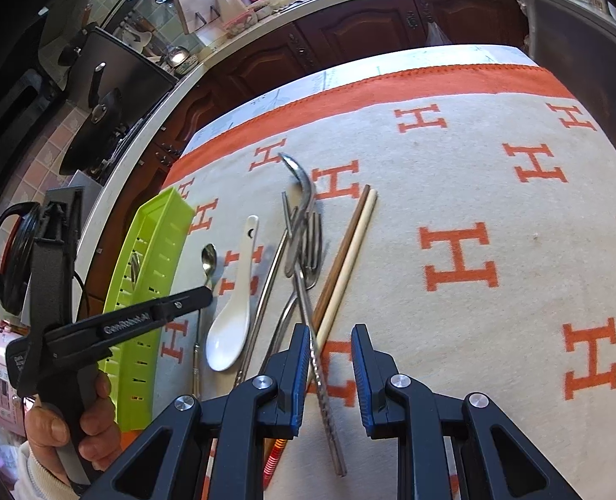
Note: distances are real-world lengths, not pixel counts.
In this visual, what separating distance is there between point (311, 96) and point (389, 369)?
14.05 inches

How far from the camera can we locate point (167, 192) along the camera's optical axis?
0.298 meters

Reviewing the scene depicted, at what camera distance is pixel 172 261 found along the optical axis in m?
0.281

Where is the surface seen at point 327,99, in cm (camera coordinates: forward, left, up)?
(29.7, -2.2, 19.9)

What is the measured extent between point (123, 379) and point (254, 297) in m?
0.175

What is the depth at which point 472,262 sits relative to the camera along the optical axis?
0.135 meters

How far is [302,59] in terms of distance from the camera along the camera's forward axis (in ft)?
2.265

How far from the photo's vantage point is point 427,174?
0.178 metres

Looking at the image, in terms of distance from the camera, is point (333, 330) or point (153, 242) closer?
point (333, 330)

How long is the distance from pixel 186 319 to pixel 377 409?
225 mm

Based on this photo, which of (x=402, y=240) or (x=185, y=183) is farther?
(x=185, y=183)

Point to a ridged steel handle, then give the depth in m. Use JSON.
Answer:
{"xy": [324, 398], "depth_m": 0.137}

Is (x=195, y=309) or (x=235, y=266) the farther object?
(x=235, y=266)

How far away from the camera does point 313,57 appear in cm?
68.1

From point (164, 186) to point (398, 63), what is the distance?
46.1 centimetres

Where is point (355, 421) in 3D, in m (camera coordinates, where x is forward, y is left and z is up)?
(0.125, -0.026, -0.101)

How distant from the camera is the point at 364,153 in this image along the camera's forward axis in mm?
218

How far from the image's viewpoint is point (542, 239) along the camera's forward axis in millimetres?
114
